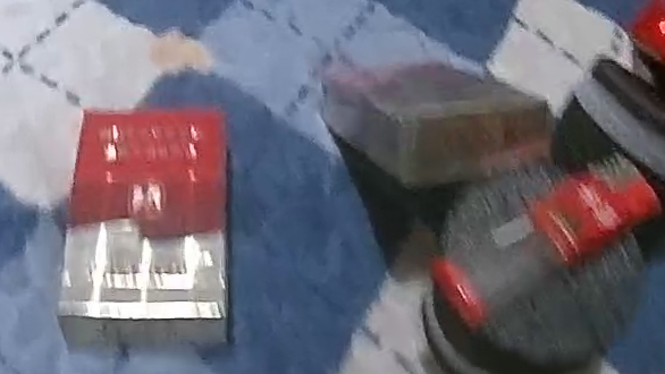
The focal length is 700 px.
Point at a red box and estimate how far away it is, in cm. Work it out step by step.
Pixel: (152, 169)
Edges: (75, 173), (225, 173)
Size in the image = 225 - 75 = 150 px
Physical size: about 5.5 cm
Depth = focal length * physical size / size in the image = 700 * 5.5 / 150 = 25.7 cm
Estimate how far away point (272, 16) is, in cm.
33.7
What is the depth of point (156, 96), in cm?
30.1
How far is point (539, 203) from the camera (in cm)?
20.8
